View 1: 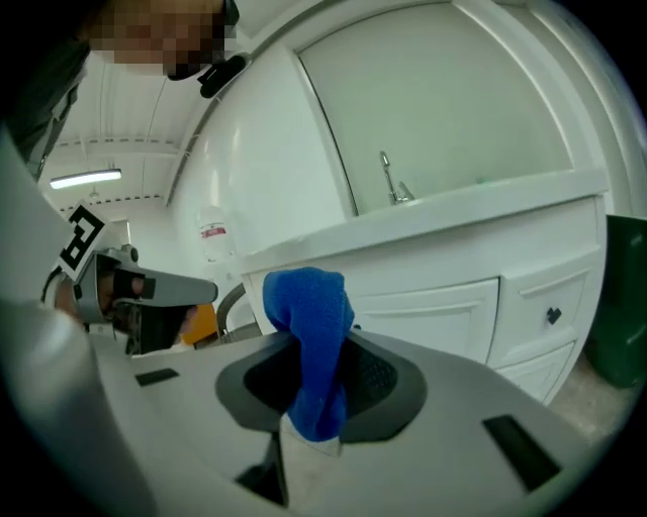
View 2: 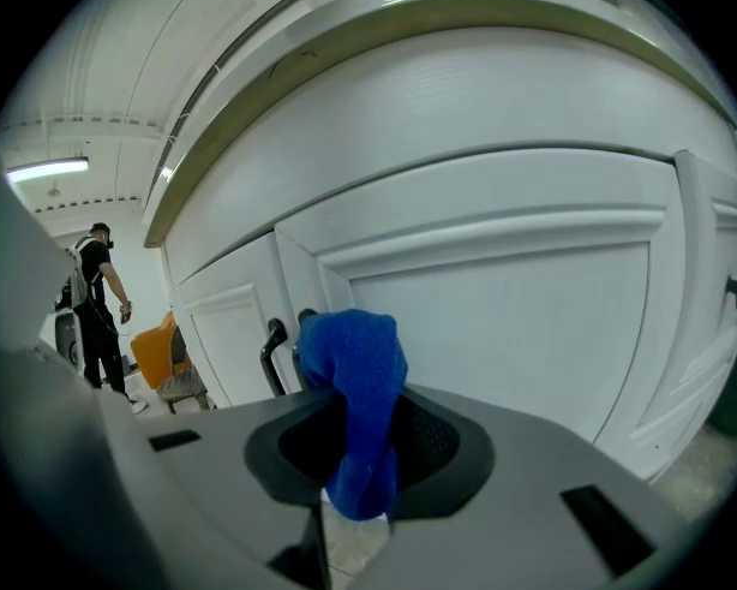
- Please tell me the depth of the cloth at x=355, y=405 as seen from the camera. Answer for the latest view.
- About 7.7 centimetres
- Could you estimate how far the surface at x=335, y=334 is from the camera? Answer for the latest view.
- About 8.8 centimetres
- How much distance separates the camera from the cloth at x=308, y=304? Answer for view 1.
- About 8.5 centimetres
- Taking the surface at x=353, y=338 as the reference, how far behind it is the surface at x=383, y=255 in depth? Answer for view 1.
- About 17.0 centimetres
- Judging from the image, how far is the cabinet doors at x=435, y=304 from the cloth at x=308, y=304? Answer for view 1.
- About 24.9 centimetres
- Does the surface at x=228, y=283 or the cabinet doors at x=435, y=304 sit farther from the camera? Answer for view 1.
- The surface at x=228, y=283
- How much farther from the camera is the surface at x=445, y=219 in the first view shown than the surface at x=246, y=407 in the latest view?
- 11.5 centimetres
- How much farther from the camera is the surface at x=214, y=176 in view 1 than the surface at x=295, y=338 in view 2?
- 121.0 centimetres
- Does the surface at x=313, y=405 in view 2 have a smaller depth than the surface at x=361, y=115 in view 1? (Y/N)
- Y
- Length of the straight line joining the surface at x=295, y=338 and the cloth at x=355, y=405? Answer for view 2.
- About 7.5 centimetres
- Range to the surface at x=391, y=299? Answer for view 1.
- About 25.7 centimetres
